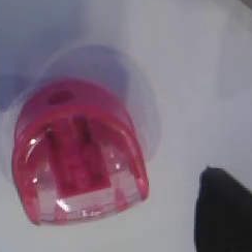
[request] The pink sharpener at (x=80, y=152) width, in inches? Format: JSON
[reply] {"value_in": 1.4}
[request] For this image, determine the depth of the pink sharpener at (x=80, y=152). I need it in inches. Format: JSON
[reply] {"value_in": 5.4}
